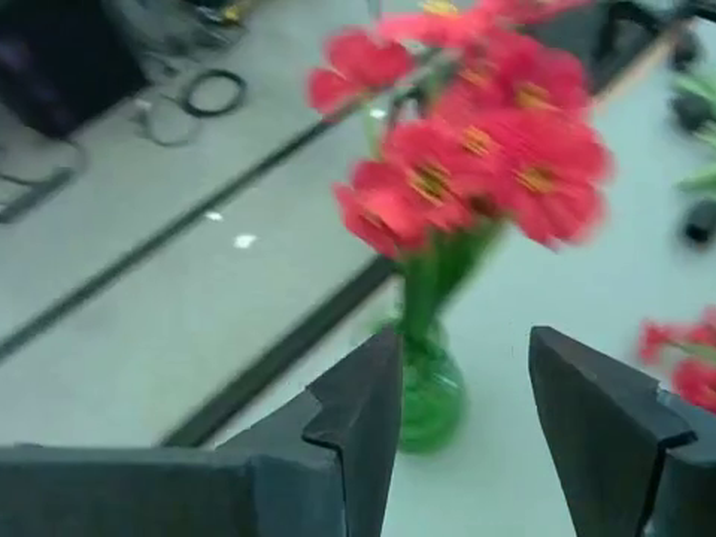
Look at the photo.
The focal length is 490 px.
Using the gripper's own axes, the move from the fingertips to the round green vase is zero centimetres left, twelve centimetres down and seventeen centimetres forward.
